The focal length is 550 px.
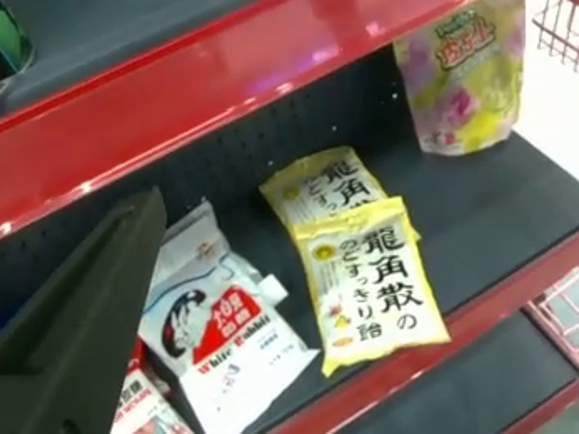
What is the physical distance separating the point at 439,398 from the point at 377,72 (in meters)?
0.538

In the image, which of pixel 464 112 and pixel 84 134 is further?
pixel 464 112

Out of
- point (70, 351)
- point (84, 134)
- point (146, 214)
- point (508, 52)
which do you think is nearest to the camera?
point (70, 351)

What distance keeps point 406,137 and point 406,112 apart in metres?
0.039

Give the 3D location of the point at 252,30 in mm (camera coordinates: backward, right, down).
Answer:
(-243, -15, -80)

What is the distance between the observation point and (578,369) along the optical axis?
0.870 m

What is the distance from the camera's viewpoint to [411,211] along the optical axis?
2.175 feet

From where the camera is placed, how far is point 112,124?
0.237m

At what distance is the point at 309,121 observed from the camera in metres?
0.698

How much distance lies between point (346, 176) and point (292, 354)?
24.0 cm

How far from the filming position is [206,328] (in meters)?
0.581

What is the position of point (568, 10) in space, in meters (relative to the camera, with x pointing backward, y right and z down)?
(-0.578, 0.301, -0.222)

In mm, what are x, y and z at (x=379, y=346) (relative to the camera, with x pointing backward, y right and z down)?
(-544, 91, 130)

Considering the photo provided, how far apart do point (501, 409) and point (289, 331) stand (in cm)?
48.5

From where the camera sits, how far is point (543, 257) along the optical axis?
1.955 feet

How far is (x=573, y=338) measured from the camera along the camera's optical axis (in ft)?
3.059

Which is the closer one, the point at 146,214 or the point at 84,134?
the point at 146,214

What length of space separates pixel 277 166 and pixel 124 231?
61.7 centimetres

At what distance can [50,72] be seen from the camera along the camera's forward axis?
22.5 centimetres

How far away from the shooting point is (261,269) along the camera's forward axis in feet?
2.152

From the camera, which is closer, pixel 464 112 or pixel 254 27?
pixel 254 27

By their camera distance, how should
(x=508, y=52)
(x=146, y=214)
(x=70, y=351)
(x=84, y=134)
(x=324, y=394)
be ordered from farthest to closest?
(x=508, y=52), (x=324, y=394), (x=84, y=134), (x=146, y=214), (x=70, y=351)

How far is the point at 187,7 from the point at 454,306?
446mm
